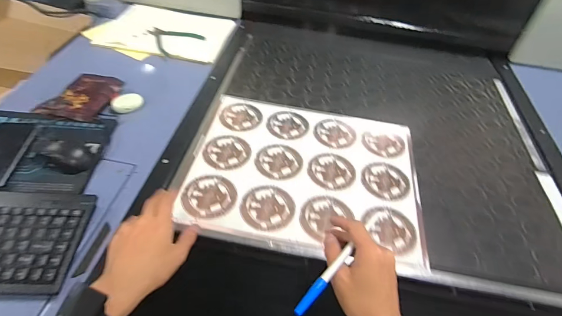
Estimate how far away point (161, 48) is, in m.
0.876
